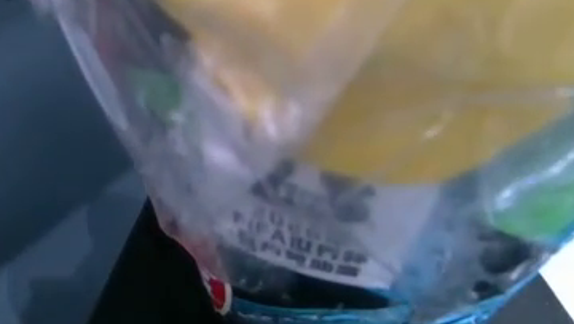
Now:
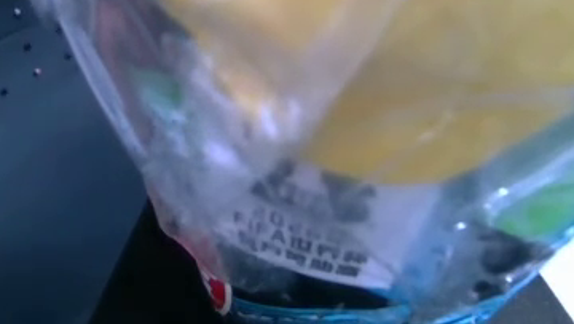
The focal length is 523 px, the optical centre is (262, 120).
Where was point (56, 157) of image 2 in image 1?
[25, 78]
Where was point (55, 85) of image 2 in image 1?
[24, 9]
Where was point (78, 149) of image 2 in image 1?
[49, 71]
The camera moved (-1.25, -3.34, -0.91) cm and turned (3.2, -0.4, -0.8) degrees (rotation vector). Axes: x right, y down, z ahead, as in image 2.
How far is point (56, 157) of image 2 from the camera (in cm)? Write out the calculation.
Match in image 1: (25, 78)
Lens distortion: small
Corrected for the turn = (25, 78) rotated by (-3.2, 0.4, 0.8) degrees = (31, 104)
Disparity in y = 104 − 157 = -53 px
Pixels from centre = 104 − 120 = -16 px
Depth = (focal length × move down − pixels from centre × move ahead) / disparity = (523 × (-3.34) − (-16) × (-0.91)) / (-53) = (-1746.82 − 14.56) / (-53) = -1761.38 / (-53) = 33.2 cm
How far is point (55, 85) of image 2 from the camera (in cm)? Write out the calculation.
Match in image 1: (24, 9)
Lens distortion: small
Corrected for the turn = (24, 9) rotated by (-3.2, 0.4, 0.8) degrees = (32, 36)
Disparity in y = 36 − 85 = -49 px
Pixels from centre = 36 − 120 = -84 px
Depth = (focal length × move down − pixels from centre × move ahead) / disparity = (523 × (-3.34) − (-84) × (-0.91)) / (-49) = (-1746.82 − 76.44) / (-49) = -1823.26 / (-49) = 37.2 cm
